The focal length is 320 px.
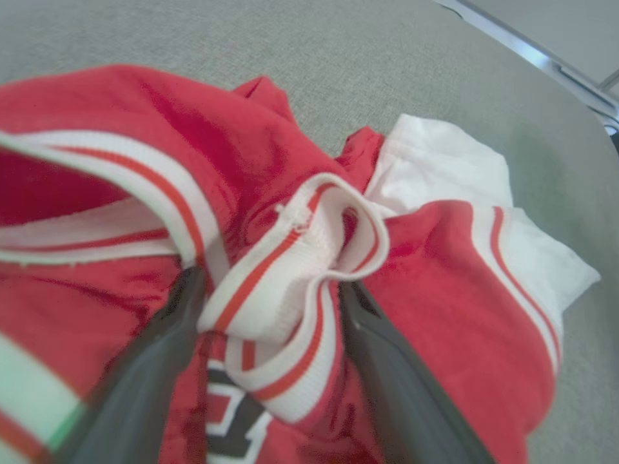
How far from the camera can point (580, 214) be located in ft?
0.79

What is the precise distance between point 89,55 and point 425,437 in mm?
218

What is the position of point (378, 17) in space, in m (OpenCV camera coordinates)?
(0.060, -0.186, 0.274)

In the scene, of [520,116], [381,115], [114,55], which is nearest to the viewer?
[114,55]

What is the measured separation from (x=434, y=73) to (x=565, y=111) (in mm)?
152

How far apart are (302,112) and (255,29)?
8.5 cm

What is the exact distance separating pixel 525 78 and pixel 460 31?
76mm

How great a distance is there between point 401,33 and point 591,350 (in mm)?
258

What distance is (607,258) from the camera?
0.23 m

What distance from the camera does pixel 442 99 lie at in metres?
0.24

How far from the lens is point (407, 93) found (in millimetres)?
226

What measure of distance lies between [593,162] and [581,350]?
18.8 cm

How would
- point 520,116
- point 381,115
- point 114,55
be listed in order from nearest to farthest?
point 114,55 < point 381,115 < point 520,116

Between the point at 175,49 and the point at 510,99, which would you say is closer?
the point at 175,49

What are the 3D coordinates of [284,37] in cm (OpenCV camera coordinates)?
(-1.7, -13.7, 21.7)

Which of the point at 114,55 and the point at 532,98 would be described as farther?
the point at 532,98

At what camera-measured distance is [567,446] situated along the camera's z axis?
0.15 meters

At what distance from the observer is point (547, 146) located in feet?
0.87

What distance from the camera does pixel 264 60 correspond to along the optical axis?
0.648ft

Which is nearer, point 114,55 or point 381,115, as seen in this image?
point 114,55

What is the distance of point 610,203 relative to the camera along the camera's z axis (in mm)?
266

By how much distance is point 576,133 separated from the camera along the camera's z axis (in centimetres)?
30.0

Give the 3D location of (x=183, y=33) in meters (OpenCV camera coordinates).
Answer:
(-0.080, -0.127, 0.190)
